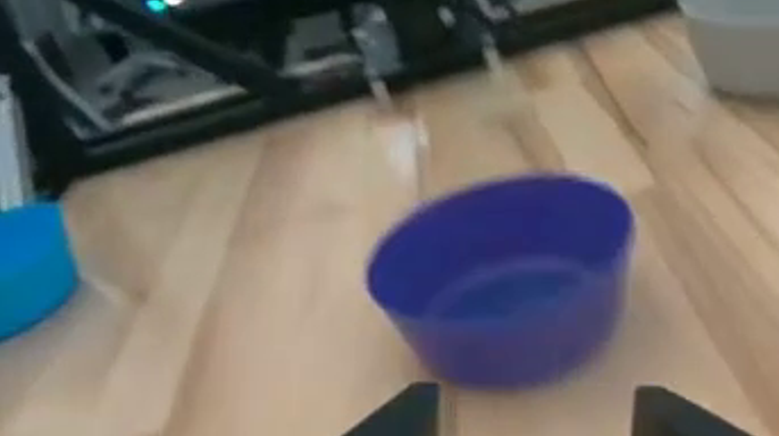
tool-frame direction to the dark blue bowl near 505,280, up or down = down
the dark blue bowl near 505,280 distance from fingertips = 26.4 centimetres
